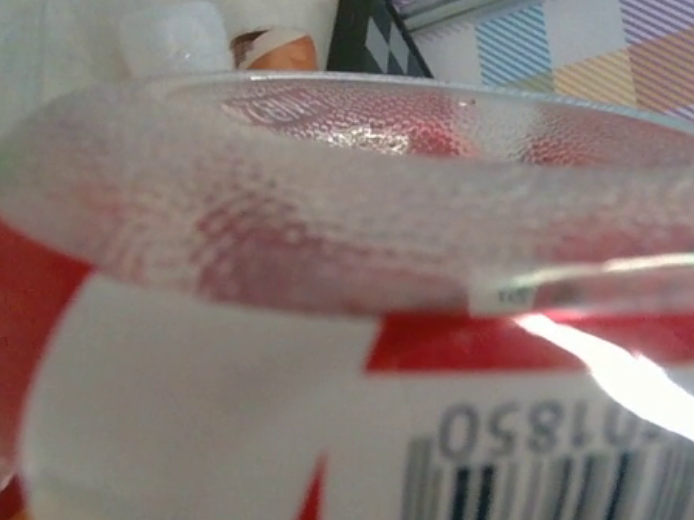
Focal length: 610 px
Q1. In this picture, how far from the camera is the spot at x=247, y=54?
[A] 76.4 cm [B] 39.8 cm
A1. [B] 39.8 cm

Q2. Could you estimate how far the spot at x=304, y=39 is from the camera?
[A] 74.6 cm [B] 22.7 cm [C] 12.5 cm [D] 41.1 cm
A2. [D] 41.1 cm

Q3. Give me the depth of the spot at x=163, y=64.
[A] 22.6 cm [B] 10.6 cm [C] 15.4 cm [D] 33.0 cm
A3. [D] 33.0 cm

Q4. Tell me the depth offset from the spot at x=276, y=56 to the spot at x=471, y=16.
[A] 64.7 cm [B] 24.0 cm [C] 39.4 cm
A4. [C] 39.4 cm

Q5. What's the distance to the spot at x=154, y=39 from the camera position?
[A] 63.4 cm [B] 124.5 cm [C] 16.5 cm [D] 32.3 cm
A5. [D] 32.3 cm

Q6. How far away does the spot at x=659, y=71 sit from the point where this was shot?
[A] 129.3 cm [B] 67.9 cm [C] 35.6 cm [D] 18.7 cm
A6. [B] 67.9 cm

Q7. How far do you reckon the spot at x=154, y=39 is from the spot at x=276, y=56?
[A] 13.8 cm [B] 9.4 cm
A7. [B] 9.4 cm

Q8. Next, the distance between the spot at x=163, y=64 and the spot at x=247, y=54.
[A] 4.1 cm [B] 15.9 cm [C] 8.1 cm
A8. [C] 8.1 cm

